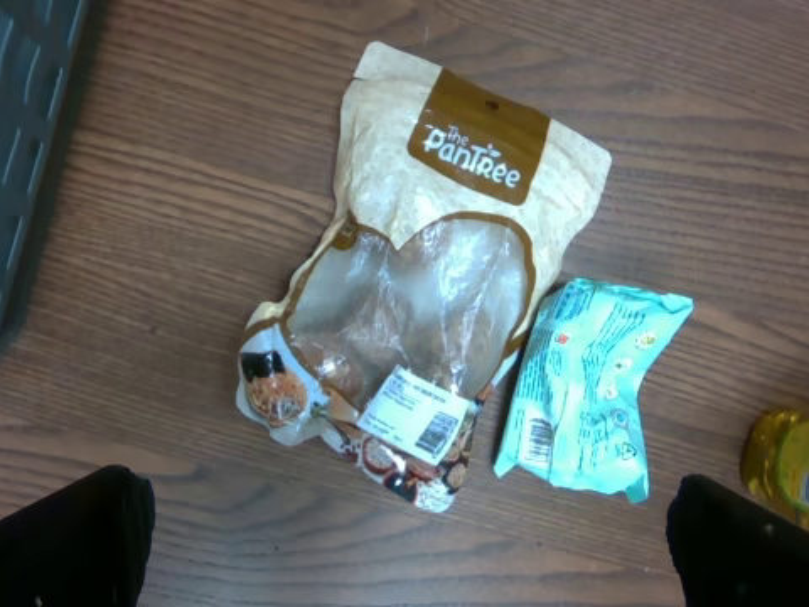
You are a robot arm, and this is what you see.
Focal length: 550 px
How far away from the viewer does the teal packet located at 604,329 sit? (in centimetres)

It's roughly 29 centimetres from the lens.

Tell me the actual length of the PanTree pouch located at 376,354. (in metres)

Maybe 0.21 metres.

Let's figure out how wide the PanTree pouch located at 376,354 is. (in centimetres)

Maybe 12 centimetres.

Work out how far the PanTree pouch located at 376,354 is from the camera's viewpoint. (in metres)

0.28 metres or so.

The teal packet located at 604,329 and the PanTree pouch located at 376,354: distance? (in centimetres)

About 12 centimetres, straight-line.

